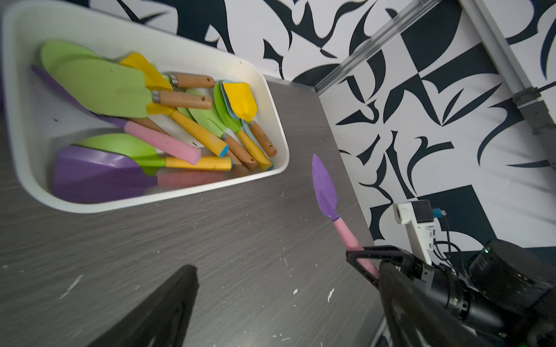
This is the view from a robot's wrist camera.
how much to nudge the hand left or right for the purple shovel at pixel (323,184)
Answer in m.

right: 0.067 m

Distance from the jaw tips to the purple shovel at pixel (323,184) along the approach axis in m?

0.215 m

